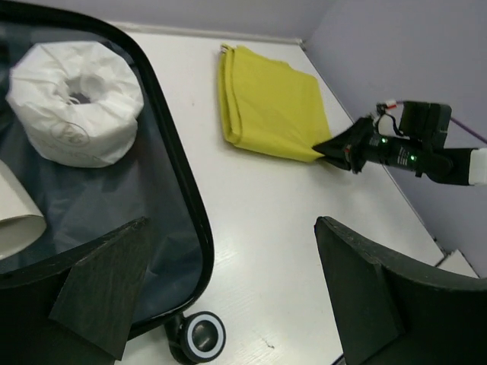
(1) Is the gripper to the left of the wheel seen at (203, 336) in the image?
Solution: nope
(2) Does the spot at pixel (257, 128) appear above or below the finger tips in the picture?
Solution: above
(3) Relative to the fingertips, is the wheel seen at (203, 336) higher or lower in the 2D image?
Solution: lower
